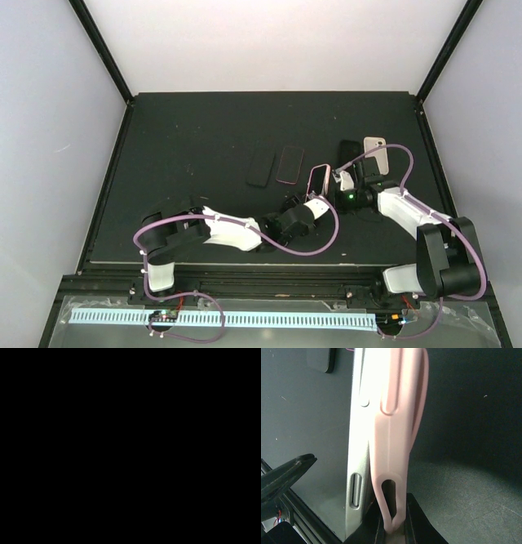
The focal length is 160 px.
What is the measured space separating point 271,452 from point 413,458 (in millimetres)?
505

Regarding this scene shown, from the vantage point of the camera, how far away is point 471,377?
0.11 m

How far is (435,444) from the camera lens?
0.13 meters

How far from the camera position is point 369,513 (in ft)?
0.22

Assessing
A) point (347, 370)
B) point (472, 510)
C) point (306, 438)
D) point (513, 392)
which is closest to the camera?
point (513, 392)

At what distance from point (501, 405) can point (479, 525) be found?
0.09 meters

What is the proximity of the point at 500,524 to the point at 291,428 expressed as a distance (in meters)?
0.39

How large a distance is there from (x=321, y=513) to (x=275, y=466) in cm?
28.5

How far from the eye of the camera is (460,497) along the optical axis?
0.409 feet

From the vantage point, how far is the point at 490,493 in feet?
0.36

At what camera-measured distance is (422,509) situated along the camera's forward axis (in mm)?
149

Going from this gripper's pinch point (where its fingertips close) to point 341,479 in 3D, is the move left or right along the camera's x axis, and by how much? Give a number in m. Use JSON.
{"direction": "left", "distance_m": 0.074}

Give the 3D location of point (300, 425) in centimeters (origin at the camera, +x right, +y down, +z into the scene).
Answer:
(-17.3, -4.1, 30.8)

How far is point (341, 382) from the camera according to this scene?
20.5 centimetres

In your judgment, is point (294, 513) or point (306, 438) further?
point (294, 513)

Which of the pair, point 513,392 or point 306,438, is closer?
point 513,392

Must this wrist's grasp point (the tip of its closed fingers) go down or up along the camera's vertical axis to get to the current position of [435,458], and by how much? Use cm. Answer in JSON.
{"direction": "up", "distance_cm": 2.3}

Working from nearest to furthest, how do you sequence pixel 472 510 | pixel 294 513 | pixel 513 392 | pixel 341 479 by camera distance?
pixel 513 392 → pixel 472 510 → pixel 341 479 → pixel 294 513

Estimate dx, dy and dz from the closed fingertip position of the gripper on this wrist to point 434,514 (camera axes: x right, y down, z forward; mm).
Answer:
(37, 28, 47)

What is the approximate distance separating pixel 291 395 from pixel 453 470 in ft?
1.10

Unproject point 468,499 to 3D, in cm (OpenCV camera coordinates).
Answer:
(6.0, 4.1, 12.1)

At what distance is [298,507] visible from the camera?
0.38m

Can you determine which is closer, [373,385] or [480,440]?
[373,385]

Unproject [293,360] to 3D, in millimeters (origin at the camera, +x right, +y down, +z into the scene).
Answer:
(-177, -158, 290)

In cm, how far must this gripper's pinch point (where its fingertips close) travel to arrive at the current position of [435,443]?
6.3

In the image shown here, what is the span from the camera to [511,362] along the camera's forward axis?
95 millimetres

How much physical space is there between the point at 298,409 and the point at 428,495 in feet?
0.95
